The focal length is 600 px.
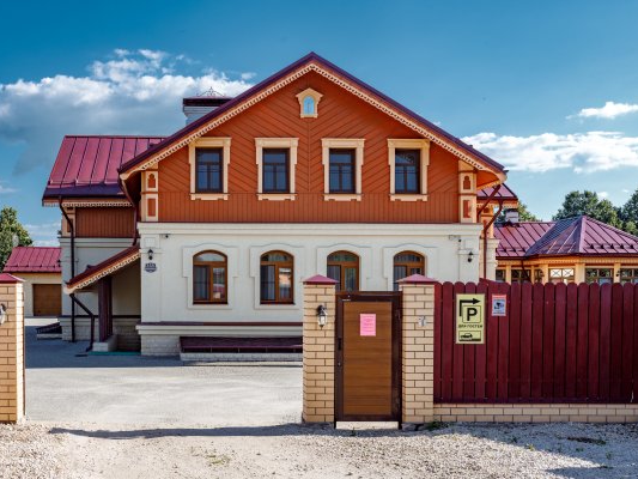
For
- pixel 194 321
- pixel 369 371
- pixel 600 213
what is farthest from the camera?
pixel 600 213

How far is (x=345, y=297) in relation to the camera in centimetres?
804

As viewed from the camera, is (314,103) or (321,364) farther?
(314,103)

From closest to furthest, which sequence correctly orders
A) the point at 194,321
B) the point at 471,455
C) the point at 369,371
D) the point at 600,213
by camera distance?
the point at 471,455 → the point at 369,371 → the point at 194,321 → the point at 600,213

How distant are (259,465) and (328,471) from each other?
77 cm

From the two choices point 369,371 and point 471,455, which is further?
point 369,371

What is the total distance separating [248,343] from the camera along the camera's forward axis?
15487 millimetres

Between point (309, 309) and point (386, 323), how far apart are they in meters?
1.04

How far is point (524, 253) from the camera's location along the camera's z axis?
2493cm

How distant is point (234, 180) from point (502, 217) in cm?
3267

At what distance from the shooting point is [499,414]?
8226mm

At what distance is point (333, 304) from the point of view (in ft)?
26.2

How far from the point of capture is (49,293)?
33237 mm

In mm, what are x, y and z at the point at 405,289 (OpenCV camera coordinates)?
(1141, 658, 8007)

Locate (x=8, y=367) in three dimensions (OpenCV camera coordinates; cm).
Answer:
(-406, 167, 774)

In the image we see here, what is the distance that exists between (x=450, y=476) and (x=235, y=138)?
38.6 ft

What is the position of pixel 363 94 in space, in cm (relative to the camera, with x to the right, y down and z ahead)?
(118, -389, 1611)

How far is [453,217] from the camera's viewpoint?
16725mm

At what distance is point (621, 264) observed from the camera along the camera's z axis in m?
22.4

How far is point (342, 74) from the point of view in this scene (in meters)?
16.1

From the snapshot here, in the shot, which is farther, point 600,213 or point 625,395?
point 600,213

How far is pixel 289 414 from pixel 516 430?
3.23 m

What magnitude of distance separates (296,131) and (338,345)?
30.9 feet
